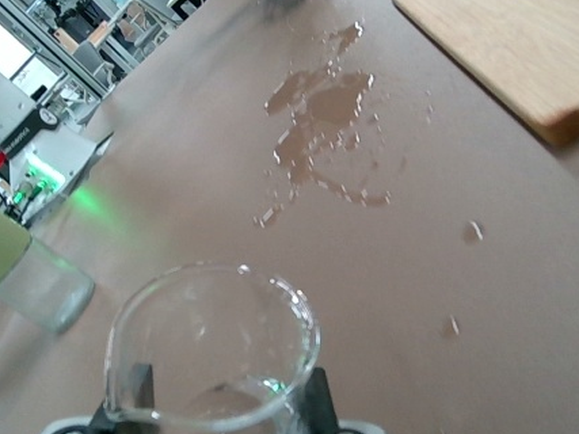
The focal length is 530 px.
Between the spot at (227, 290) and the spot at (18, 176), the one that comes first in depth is the spot at (227, 290).
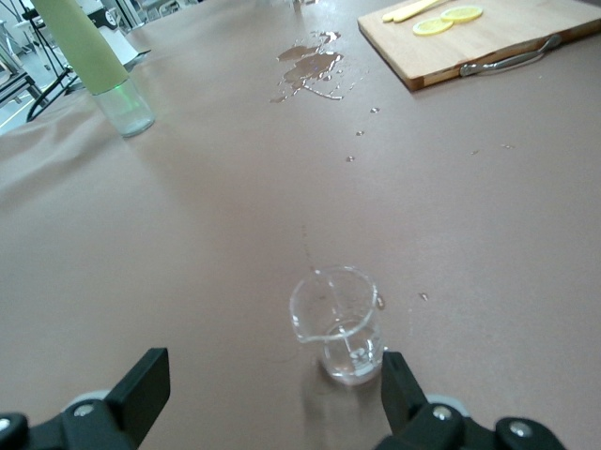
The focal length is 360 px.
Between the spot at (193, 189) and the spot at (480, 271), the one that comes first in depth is the spot at (480, 271).
